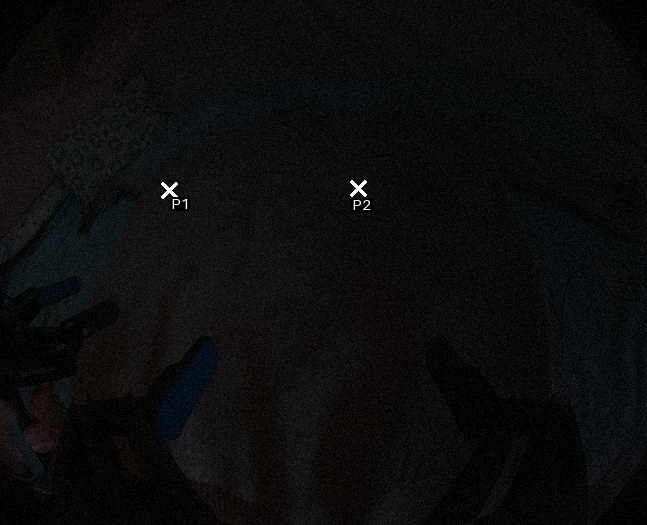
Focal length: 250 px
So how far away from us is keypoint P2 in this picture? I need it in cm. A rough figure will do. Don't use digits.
twenty-three centimetres
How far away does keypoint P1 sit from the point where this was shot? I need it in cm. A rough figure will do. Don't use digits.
twenty-eight centimetres
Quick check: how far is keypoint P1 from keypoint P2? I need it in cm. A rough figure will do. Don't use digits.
twenty-five centimetres
